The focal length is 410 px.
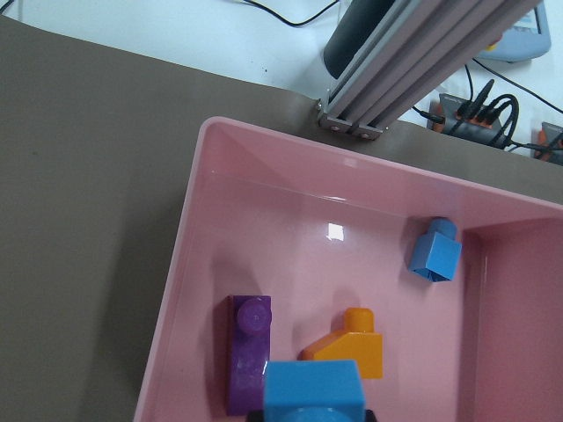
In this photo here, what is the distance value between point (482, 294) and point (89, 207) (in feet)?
1.292

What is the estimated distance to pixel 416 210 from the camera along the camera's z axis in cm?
40.6

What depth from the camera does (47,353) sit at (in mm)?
326

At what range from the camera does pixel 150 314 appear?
34.9cm

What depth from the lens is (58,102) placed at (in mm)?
365

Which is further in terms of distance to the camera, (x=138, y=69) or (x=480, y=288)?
(x=480, y=288)

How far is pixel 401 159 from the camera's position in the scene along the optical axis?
43.7 cm

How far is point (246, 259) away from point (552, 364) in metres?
0.272

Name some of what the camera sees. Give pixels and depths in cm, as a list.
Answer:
- aluminium post (413, 61): 29.7 cm

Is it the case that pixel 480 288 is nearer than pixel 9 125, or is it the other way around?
pixel 9 125

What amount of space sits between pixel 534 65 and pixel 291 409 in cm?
71.5

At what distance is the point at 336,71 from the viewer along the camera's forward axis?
0.549 m

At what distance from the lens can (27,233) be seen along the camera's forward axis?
33.9cm

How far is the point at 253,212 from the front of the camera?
0.386 metres

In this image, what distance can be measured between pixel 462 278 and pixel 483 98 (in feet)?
0.771

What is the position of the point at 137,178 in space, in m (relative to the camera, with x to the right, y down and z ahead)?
(-0.130, -0.032, 0.369)

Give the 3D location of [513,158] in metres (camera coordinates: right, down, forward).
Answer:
(0.269, -0.064, 0.476)

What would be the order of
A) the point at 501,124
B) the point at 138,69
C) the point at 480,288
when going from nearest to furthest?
the point at 138,69
the point at 480,288
the point at 501,124
